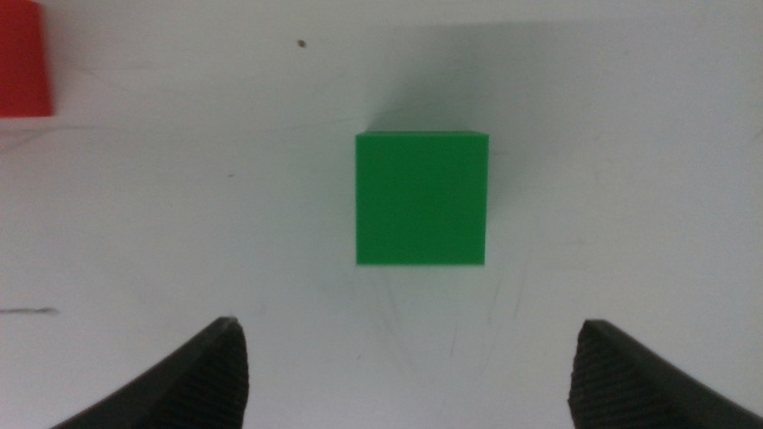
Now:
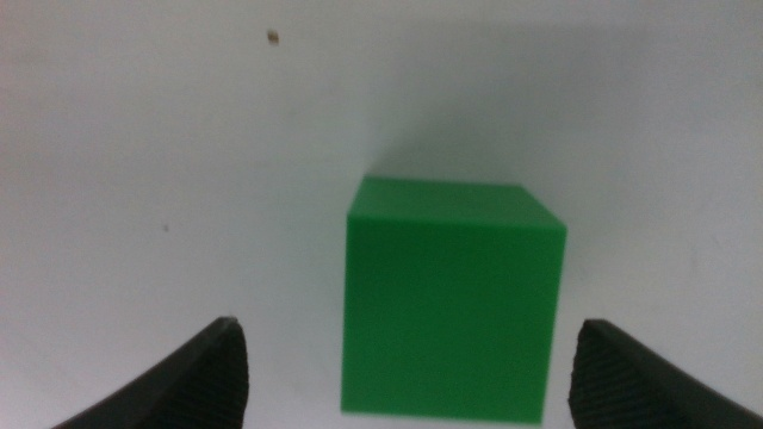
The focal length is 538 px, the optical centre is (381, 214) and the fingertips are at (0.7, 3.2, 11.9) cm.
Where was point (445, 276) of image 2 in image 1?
[418, 170]
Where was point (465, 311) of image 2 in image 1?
[431, 191]
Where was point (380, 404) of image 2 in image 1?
[383, 257]
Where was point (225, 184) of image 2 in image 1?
[271, 143]
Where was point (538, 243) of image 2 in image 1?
[473, 149]
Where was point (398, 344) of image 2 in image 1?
[392, 217]
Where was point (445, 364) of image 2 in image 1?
[421, 227]
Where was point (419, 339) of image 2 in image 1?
[404, 211]
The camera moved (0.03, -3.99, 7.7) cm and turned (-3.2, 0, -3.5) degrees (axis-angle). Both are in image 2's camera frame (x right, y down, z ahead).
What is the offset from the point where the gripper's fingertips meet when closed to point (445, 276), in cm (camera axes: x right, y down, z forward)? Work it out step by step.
In image 1: (418, 170)
Lens distortion: small
Without the rotation = (418, 170) rotated by (3.2, 0, 3.5) degrees = (422, 142)
Shift in y = 142 - 276 = -134 px
Pixels from centre = 142 - 214 = -72 px
Depth = (focal length * move down - pixels from centre * move ahead) / shift = (538 * (-3.99) - (-72) * 7.7) / (-134) = (-2146.62 - (-554.4)) / (-134) = -1592.22 / (-134) = 11.9 cm
Right of the camera = (x - centre x) * depth / focal length = (445 - 381) * 11.9 / 538 = 1.4 cm
Down from the camera = (y - centre y) * depth / focal length = (276 - 214) * 11.9 / 538 = 1.4 cm
Offset = (right, down, depth) - fingertips = (1.4, 1.4, 11.9) - (0.7, 3.2, 11.9) = (0.7, -1.8, 0.0) cm
Is that point where the fingertips would close? maybe
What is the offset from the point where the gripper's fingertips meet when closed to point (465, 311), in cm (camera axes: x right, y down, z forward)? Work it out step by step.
In image 1: (431, 191)
Lens distortion: small
Without the rotation = (431, 191) rotated by (3.2, 0, 3.5) degrees = (433, 164)
Shift in y = 164 - 311 = -147 px
Pixels from centre = 164 - 214 = -50 px
Depth = (focal length * move down - pixels from centre * move ahead) / shift = (538 * (-3.99) - (-50) * 7.7) / (-147) = (-2146.62 - (-385)) / (-147) = -1761.62 / (-147) = 12.0 cm
Right of the camera = (x - centre x) * depth / focal length = (465 - 381) * 12.0 / 538 = 1.9 cm
Down from the camera = (y - centre y) * depth / focal length = (311 - 214) * 12.0 / 538 = 2.2 cm
Offset = (right, down, depth) - fingertips = (1.9, 2.2, 12.0) - (0.7, 3.2, 11.9) = (1.2, -1.0, 0.1) cm
Is that point where the fingertips would close? yes
